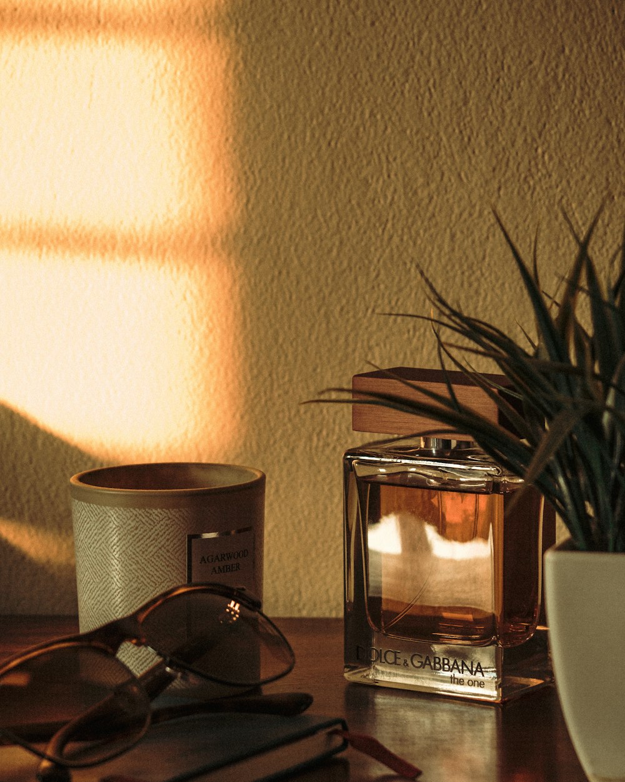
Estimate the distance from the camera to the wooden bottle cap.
I'd say 0.546 meters.

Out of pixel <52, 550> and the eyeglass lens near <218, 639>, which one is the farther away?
Pixel <52, 550> is more distant.

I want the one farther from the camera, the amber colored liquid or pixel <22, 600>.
Pixel <22, 600> is the farther one.

